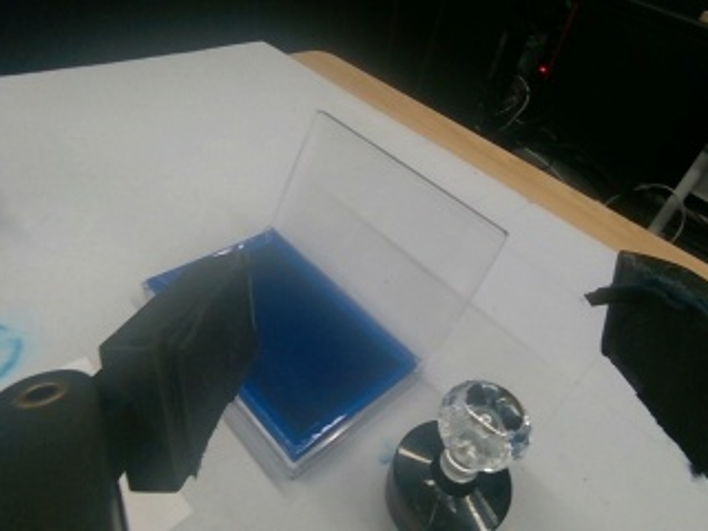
What's the z-distance of the spot at pixel [317, 186] from the camera? Report lengths in centimeters. A rough figure will do.
Answer: Measured from the camera, the spot at pixel [317, 186] is 29 cm away.
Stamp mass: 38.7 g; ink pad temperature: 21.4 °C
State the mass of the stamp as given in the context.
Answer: 38.7 g
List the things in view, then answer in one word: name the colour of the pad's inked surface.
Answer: Blue
What's the camera depth reading for the knob at [483, 423]? Report lengths in centimeters. A rough figure will do.
Answer: The knob at [483, 423] is at a depth of 17 cm.
How far off is the spot at pixel [421, 388] from whoever took this picture? Report lengths in centimeters. A rough figure will do.
Answer: From the lens, the spot at pixel [421, 388] is about 26 cm away.
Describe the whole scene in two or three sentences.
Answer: An open ink pad with a blue surface and a clear hinged lid sits on a white-covered table with a wooden edge. Next to it is a stamp with a dark round base and a clear faceted handle. Black gripper fingers reach in from the left and right, and the background is dark with some cables.
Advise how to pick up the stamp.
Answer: Grip it by the clear faceted handle.
